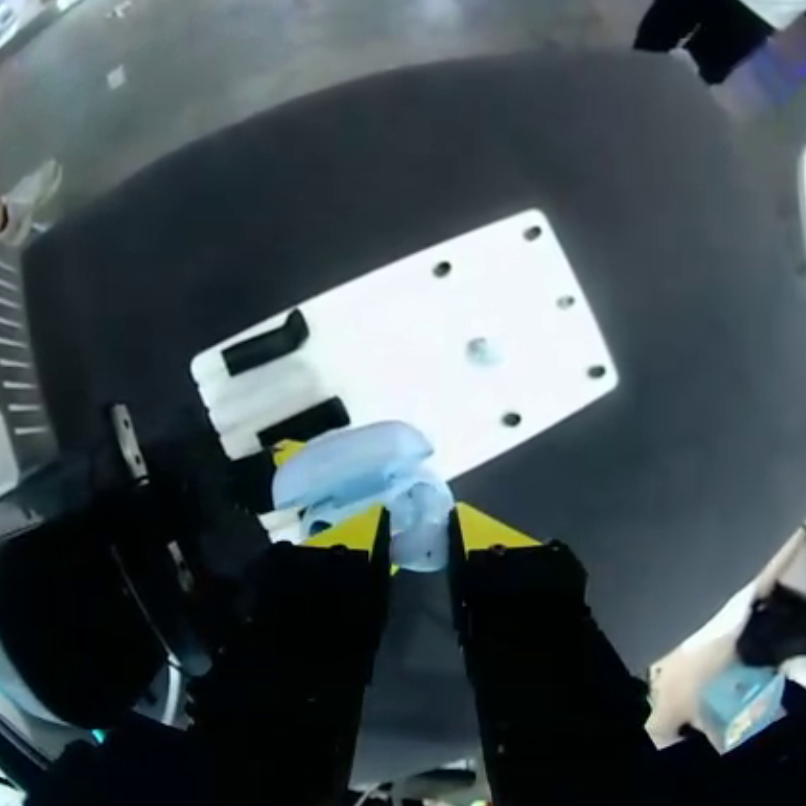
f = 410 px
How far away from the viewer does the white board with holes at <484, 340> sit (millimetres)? 290
